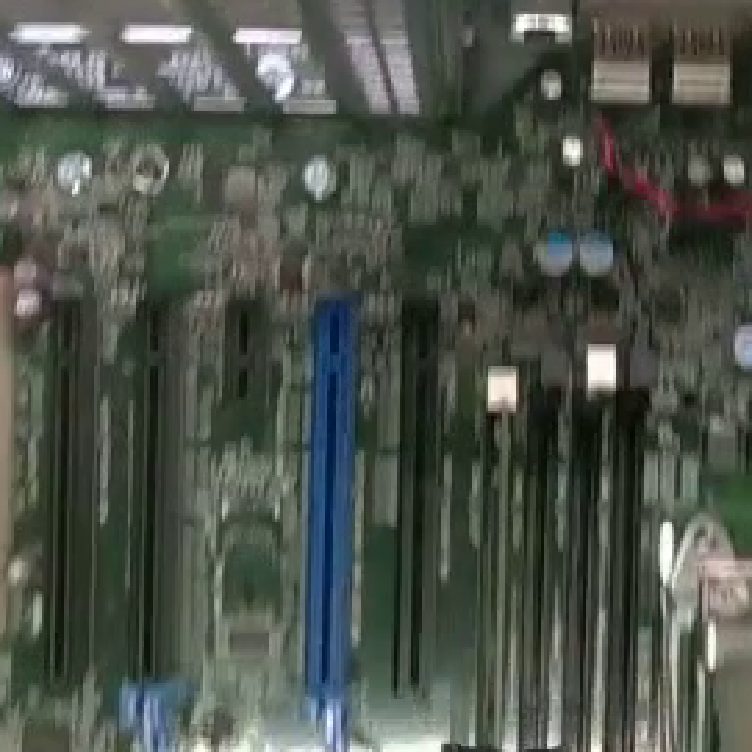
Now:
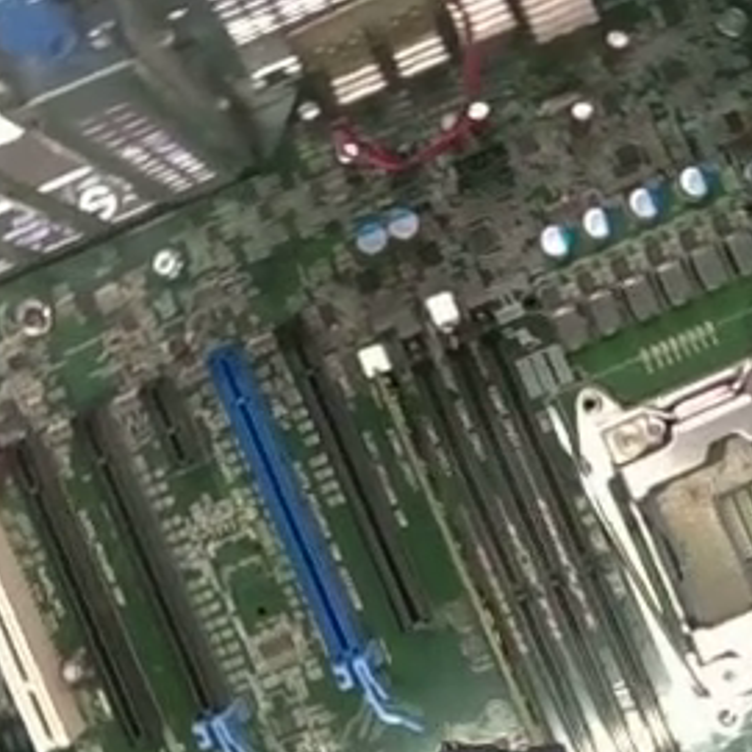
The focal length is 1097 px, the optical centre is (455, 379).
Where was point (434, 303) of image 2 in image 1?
[595, 357]
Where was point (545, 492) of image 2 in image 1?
[613, 609]
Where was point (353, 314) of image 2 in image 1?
[494, 325]
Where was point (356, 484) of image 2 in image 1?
[416, 509]
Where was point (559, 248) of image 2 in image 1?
[750, 358]
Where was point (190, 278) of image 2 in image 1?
[336, 205]
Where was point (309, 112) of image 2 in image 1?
[550, 85]
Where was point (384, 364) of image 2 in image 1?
[511, 397]
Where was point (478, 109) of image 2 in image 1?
[733, 168]
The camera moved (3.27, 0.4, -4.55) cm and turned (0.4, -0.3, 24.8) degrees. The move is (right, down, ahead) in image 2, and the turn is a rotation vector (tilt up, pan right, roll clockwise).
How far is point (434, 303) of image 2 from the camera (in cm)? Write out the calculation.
Same point in image 1: (595, 357)
Lens distortion: small
Corrected for the turn = (595, 357) rotated by (-0.4, 0.3, -24.8) degrees = (580, 306)
Shift in x = 580 - 434 = 146 px
Pixels from centre = 580 - 455 = 125 px
Depth = (focal length * move right - pixels from centre * move ahead) / shift = (1097 * 3.27 - 125 * (-4.55)) / 146 = (3587.19 - (-568.75)) / 146 = 4155.94 / 146 = 28.5 cm
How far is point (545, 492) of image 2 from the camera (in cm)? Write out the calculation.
Same point in image 1: (613, 609)
Lens distortion: small
Corrected for the turn = (613, 609) rotated by (-0.4, 0.3, -24.8) degrees = (703, 528)
Shift in x = 703 - 545 = 158 px
Pixels from centre = 703 - 455 = 248 px
Depth = (focal length * move right - pixels from centre * move ahead) / shift = (1097 * 3.27 - 248 * (-4.55)) / 158 = (3587.19 - (-1128.4)) / 158 = 4715.59 / 158 = 29.8 cm
